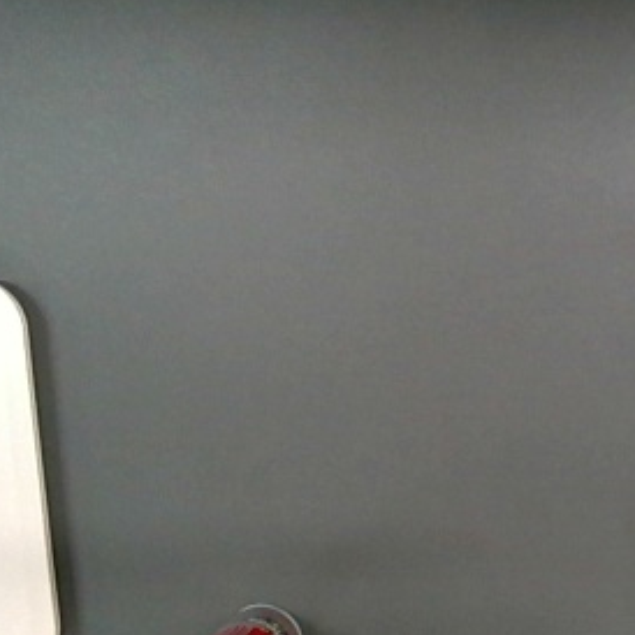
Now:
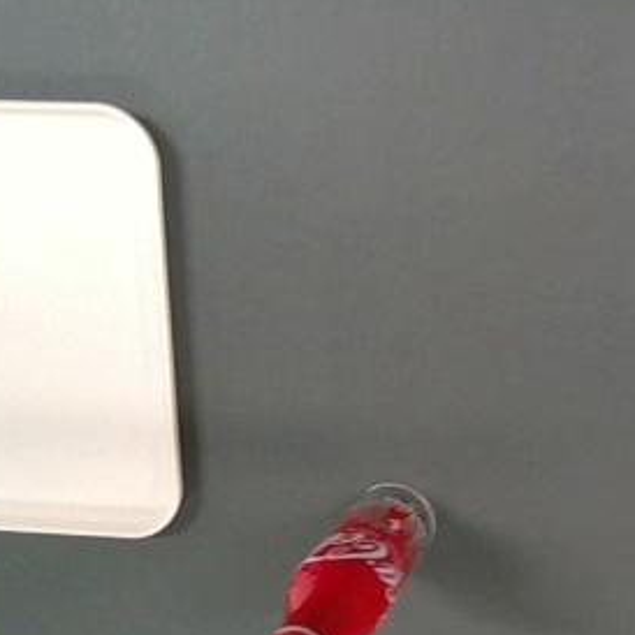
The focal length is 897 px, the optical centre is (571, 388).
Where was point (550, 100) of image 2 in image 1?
[377, 247]
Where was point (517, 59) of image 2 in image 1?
[345, 212]
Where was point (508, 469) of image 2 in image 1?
[366, 582]
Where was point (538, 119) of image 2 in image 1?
[368, 263]
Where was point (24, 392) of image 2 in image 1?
out of view
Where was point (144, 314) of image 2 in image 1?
[17, 462]
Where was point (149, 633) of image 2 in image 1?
out of view
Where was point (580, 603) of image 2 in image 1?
out of view
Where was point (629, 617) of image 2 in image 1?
out of view
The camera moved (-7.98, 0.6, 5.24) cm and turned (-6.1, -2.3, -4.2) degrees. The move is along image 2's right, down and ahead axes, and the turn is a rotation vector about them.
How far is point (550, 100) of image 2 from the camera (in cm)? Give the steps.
Match in image 1: (377, 247)
Lens distortion: small
With the camera's turn undone = (377, 247) rotated by (6.1, 2.3, 4.2) degrees = (425, 136)
Parallax in x = 425 − 550 = -125 px
Pixels from centre = 425 − 571 = -146 px
Depth = (focal length × move right − pixels from centre × move ahead) ÷ parallax = (897 × (-7.98) − (-146) × 5.24) ÷ (-125) = (-7158.06 − (-765.04)) ÷ (-125) = -6393.02 ÷ (-125) = 51.1 cm
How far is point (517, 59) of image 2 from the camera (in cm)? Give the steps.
Match in image 1: (345, 212)
Lens distortion: small
With the camera's turn undone = (345, 212) rotated by (6.1, 2.3, 4.2) degrees = (394, 97)
Parallax in x = 394 − 517 = -123 px
Pixels from centre = 394 − 571 = -177 px
Depth = (focal length × move right − pixels from centre × move ahead) ÷ parallax = (897 × (-7.98) − (-177) × 5.24) ÷ (-123) = (-7158.06 − (-927.48)) ÷ (-123) = -6230.58 ÷ (-123) = 50.7 cm
